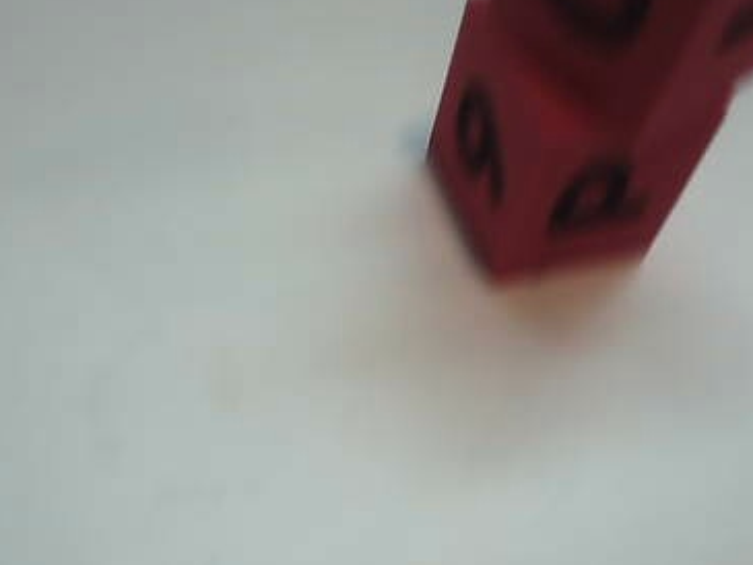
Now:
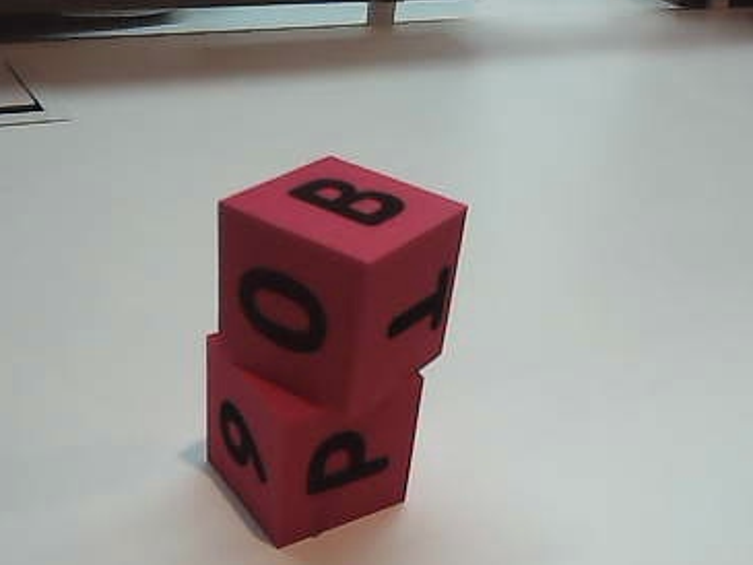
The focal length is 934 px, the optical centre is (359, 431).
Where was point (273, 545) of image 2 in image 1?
[488, 283]
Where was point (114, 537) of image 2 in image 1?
[311, 229]
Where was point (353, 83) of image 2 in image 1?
out of view
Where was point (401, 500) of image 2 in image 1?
[643, 255]
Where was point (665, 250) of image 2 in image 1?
out of view
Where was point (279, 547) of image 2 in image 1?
[495, 287]
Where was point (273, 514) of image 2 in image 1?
[499, 245]
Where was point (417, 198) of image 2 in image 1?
out of view
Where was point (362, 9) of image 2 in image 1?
out of view
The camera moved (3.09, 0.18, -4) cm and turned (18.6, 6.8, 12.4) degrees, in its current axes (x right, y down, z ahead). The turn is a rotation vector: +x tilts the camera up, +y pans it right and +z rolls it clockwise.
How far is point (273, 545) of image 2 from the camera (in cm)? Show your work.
In image 1: (488, 283)
Lens distortion: small
Without the rotation = (488, 283) rotated by (-18.6, -6.8, -12.4) degrees = (375, 575)
Shift in x = 375 - 273 = 102 px
Pixels from centre = 375 - 359 = 16 px
Depth = (focal length * move right - pixels from centre * move ahead) / shift = (934 * 3.09 - 16 * (-4)) / 102 = (2886.06 - (-64)) / 102 = 2950.06 / 102 = 28.9 cm
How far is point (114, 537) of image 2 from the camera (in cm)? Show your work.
In image 1: (311, 229)
Lens distortion: small
Without the rotation = (311, 229) rotated by (-18.6, -6.8, -12.4) degrees = (190, 560)
Shift in x = 190 - 114 = 76 px
Pixels from centre = 190 - 359 = -169 px
Depth = (focal length * move right - pixels from centre * move ahead) / shift = (934 * 3.09 - (-169) * (-4)) / 76 = (2886.06 - 676) / 76 = 2210.06 / 76 = 29.1 cm
